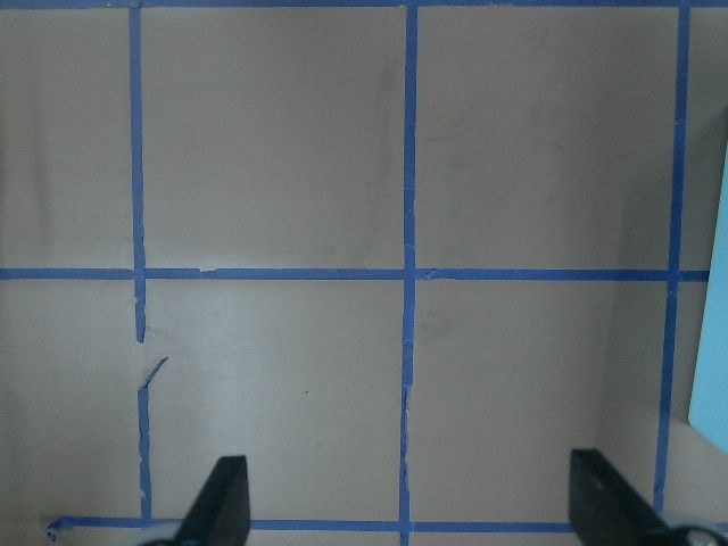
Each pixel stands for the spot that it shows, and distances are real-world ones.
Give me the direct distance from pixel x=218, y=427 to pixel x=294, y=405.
roughly 2.9 inches
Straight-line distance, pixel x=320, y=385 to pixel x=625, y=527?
roughly 15.4 inches
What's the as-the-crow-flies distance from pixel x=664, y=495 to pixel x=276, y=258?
roughly 16.8 inches
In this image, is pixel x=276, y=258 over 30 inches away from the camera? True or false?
false
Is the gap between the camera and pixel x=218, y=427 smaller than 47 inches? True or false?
true
